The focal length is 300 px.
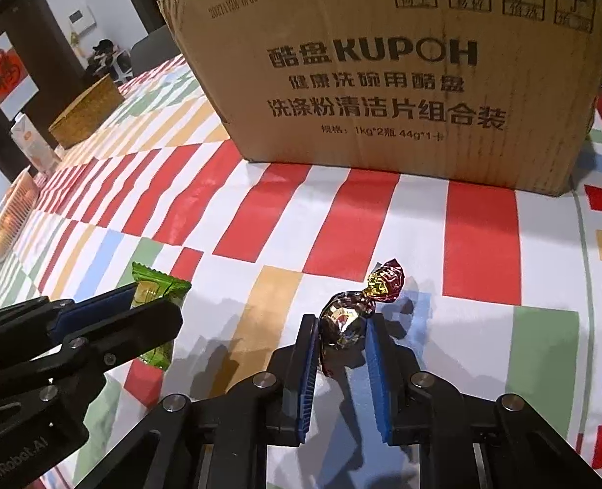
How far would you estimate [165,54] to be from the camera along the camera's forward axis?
74.7cm

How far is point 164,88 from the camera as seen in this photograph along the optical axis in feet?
1.681

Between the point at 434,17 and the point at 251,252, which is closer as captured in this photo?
the point at 434,17

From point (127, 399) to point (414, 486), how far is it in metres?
0.176

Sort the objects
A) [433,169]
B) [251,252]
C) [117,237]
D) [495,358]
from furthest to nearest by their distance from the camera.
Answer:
[117,237], [251,252], [433,169], [495,358]

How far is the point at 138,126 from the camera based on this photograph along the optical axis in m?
0.422

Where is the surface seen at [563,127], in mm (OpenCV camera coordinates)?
(119, -56, 93)

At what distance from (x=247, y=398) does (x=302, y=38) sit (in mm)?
147

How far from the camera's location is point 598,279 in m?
0.098

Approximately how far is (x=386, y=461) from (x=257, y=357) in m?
0.081

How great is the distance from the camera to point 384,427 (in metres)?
0.066

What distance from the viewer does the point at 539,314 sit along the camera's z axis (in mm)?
107

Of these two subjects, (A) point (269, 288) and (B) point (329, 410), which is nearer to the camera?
(B) point (329, 410)

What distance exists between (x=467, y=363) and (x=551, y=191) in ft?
0.368

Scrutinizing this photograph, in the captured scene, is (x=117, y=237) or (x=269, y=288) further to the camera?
(x=117, y=237)

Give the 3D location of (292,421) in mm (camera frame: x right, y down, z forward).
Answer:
(-3, 45, 67)

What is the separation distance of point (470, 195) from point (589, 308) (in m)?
0.095

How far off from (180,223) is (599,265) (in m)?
0.284

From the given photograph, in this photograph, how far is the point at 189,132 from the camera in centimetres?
32.1

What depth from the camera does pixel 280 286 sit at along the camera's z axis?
0.166 meters

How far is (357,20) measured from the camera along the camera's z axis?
10.1 cm

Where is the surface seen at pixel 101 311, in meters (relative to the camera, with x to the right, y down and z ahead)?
(-0.092, 0.030, 0.114)

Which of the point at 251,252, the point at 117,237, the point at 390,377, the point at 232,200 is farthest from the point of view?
the point at 117,237
